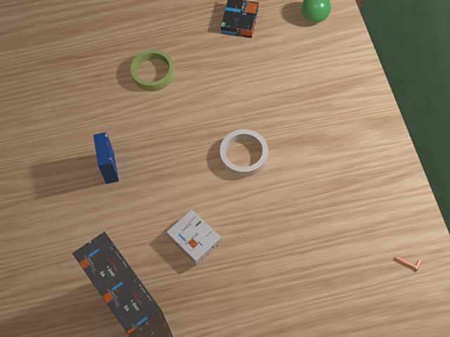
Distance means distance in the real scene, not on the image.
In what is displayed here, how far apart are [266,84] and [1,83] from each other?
1.913 ft

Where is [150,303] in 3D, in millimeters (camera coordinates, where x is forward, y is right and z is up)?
(1079, -117, -212)

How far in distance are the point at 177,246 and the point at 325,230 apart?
0.29m

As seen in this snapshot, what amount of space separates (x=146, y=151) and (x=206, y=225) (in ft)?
0.72

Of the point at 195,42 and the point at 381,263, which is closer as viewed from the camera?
the point at 381,263

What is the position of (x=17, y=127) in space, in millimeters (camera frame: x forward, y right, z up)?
(1464, -440, 87)

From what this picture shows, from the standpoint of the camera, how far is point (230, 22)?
153.6cm

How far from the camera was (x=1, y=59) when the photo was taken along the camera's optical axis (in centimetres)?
154.3

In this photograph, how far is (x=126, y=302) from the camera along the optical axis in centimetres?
108.1

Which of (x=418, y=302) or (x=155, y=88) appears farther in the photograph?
(x=155, y=88)

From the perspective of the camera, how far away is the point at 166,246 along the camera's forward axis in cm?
133.5

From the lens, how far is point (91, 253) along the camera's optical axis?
1.12m

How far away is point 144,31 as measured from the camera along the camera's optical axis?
61.68 inches

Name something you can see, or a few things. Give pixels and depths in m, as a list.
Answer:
- box (105, 158): 1.329 m

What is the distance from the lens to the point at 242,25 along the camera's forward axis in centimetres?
153.2

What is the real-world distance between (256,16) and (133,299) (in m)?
0.76

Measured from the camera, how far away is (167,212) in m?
1.37

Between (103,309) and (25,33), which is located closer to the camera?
(103,309)
